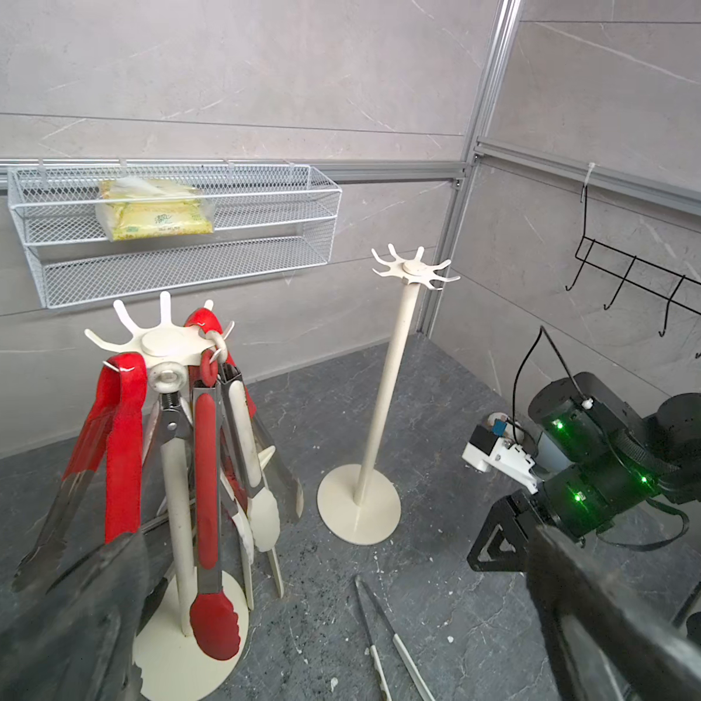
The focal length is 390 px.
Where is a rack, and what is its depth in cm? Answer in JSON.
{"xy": [269, 198], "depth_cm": 61.1}
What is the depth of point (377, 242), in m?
0.917
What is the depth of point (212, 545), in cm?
27.7
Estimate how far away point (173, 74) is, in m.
0.546
